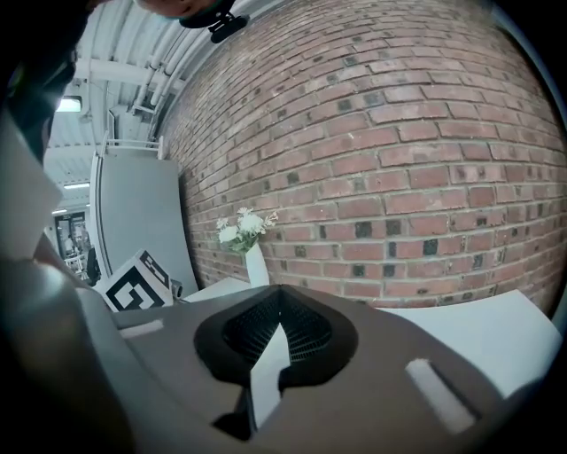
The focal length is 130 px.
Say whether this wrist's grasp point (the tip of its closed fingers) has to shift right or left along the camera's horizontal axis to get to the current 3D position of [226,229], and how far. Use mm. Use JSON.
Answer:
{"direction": "left", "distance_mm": 160}

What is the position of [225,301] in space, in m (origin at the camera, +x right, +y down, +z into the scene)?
(-0.038, 0.051, 0.076)

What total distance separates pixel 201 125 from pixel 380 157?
0.943 meters

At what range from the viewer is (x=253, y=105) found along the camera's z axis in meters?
0.433

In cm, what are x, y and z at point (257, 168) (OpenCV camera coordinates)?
(-9.5, -19.9, 46.6)

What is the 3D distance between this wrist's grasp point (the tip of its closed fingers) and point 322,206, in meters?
0.304

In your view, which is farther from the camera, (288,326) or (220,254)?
(220,254)

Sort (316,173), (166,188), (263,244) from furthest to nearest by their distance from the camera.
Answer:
(166,188)
(263,244)
(316,173)

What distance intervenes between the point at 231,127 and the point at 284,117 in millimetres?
284

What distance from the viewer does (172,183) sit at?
70.2cm

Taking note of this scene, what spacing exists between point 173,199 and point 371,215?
40.21 inches

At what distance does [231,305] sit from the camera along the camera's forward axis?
0.071m

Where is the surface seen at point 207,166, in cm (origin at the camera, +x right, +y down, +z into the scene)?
(-40.8, -30.8, 63.6)

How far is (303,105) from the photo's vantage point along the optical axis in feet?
1.120

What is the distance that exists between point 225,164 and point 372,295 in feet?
2.460

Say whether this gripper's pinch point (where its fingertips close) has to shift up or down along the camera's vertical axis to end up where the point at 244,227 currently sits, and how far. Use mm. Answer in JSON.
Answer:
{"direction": "up", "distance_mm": 41}

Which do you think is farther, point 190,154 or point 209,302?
point 190,154

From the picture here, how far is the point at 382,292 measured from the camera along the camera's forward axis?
0.309 meters

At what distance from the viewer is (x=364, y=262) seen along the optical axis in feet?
1.078

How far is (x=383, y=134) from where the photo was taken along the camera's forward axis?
0.255m

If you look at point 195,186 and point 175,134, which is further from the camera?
point 175,134

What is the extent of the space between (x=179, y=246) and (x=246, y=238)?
64.4 cm

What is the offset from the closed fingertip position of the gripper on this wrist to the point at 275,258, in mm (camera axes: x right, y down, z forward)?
(-21, 76, 376)

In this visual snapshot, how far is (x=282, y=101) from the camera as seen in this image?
37.3cm

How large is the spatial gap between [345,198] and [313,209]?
0.098 meters

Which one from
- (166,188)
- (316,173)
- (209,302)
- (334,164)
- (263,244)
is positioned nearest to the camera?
(209,302)

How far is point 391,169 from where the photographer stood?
264 mm
